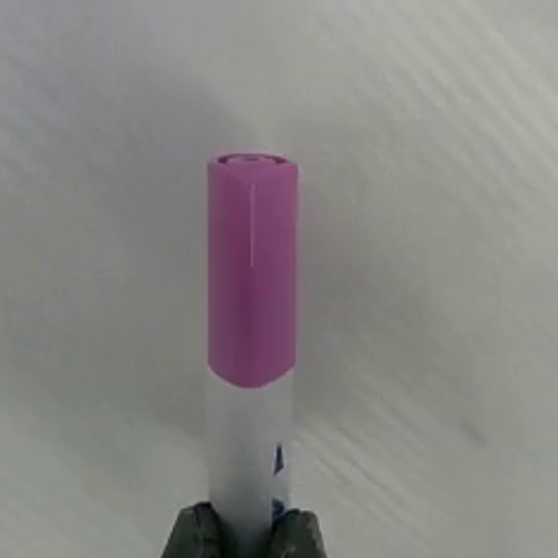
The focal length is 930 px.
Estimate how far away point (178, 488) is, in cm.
17.5
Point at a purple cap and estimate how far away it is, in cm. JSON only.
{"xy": [254, 187], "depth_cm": 11.6}
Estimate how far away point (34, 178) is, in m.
0.151
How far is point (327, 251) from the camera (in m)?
0.158
